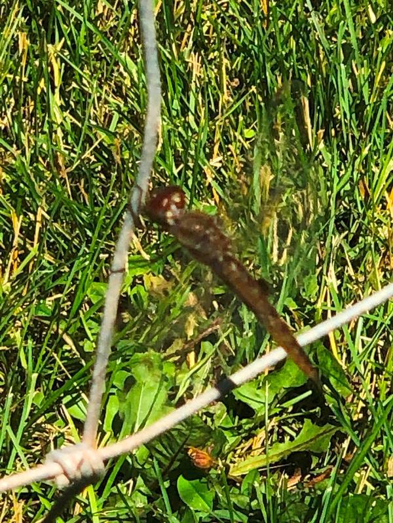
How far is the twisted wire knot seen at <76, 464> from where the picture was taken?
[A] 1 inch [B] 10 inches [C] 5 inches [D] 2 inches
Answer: B
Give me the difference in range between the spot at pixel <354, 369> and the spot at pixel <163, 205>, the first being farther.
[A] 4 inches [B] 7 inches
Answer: A
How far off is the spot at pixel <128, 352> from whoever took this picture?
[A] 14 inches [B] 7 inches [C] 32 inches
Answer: A
